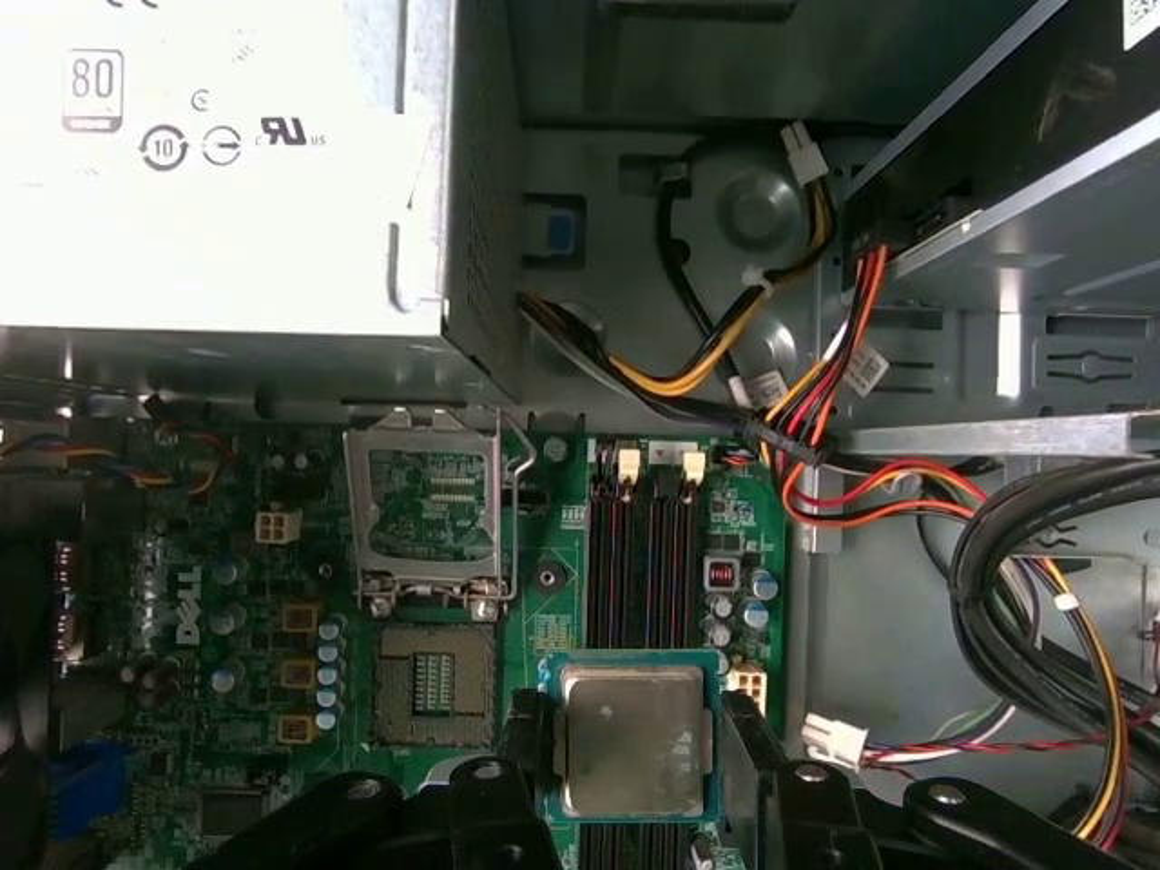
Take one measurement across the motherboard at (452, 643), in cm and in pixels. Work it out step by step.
Physical size ≈ 23.6 cm
Opposite edges: (84, 645), (783, 642)
Apparent size = √((783 − 84)² + (645 − 642)²) = 699 px
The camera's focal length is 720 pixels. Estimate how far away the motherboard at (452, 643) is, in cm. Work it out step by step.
Depth = focal length × physical size ÷ apparent size = 720 × 23.6 ÷ 699 = 24.3 cm
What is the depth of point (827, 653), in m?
0.259
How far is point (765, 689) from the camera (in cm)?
23.3
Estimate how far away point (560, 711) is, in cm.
15.4
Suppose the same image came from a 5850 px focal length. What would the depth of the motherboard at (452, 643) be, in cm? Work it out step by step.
Depth = focal length × physical size ÷ apparent size = 5850 × 23.6 ÷ 699 = 197.5 cm
